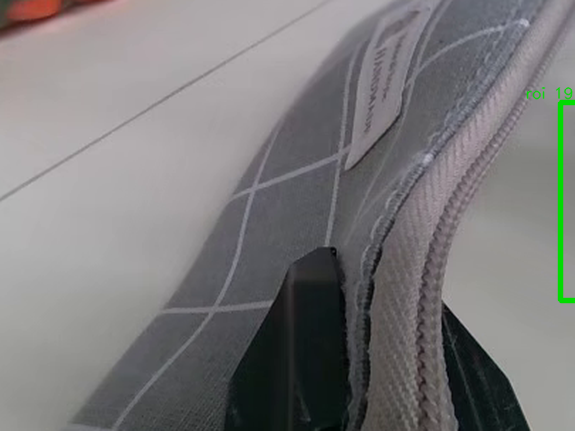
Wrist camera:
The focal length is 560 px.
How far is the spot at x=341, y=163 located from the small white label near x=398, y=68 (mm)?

26 mm

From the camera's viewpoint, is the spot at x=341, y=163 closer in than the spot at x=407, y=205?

no

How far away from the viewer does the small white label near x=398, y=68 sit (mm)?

135 mm

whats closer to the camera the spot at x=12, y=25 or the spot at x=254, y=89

the spot at x=254, y=89

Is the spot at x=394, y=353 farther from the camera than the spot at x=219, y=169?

no

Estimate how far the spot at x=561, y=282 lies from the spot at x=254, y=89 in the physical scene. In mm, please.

162 mm

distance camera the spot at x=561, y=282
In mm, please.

149 mm

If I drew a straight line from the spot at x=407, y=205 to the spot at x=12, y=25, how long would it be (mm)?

359 mm

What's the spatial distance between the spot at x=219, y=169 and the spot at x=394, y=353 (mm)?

163 mm

